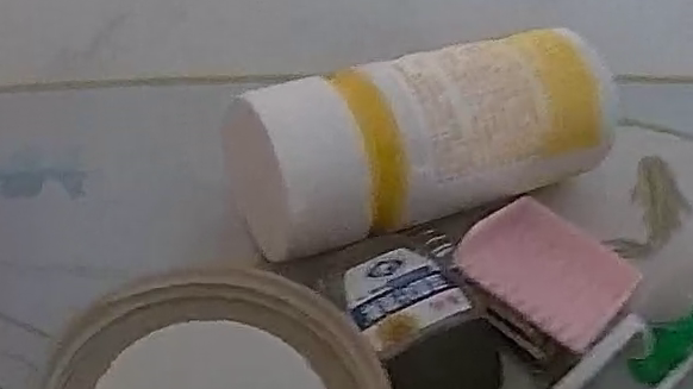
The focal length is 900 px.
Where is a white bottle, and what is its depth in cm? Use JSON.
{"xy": [339, 158], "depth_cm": 21.0}
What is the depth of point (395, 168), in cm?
21.4
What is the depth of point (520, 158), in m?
0.227
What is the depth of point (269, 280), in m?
0.206
